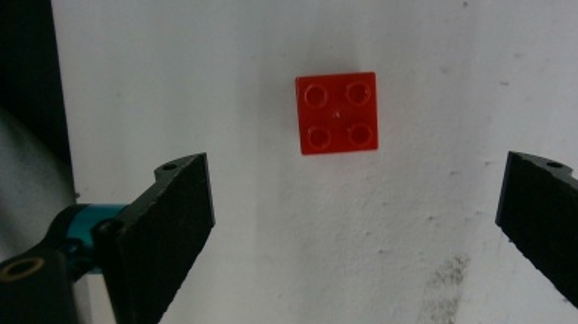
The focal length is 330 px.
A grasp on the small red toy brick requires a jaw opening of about 3.5 cm.
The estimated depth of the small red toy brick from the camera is 14.8 cm.
